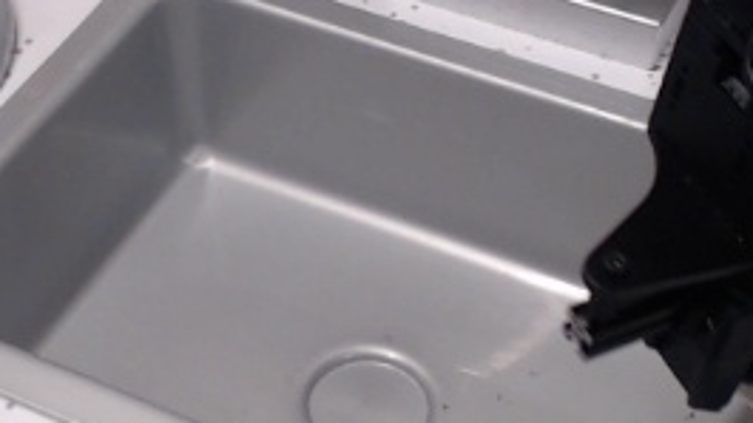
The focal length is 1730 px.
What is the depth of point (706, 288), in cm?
39.3
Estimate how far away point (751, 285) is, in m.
0.398
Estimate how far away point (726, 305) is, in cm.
39.0
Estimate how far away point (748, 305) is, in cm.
39.1
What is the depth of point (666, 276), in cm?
37.5
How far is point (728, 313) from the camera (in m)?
0.390
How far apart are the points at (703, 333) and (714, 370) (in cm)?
1.4
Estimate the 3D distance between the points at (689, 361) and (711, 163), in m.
0.063
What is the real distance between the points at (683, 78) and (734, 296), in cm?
5.1
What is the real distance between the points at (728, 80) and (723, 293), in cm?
5.1
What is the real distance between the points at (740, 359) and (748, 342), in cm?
0.8
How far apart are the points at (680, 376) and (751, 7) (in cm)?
10.7
